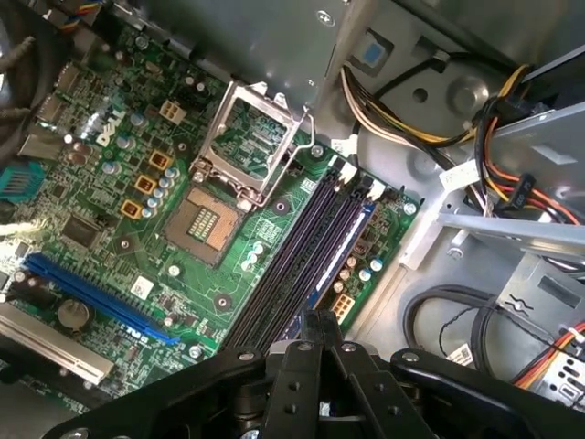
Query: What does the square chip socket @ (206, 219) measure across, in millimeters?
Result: 40mm.
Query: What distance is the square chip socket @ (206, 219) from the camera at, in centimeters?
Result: 23.8cm.
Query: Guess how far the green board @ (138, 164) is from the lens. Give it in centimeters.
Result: 23.5cm.
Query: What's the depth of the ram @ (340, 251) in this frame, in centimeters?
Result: 22.1cm.
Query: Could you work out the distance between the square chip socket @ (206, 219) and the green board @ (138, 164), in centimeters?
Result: 5.7cm.
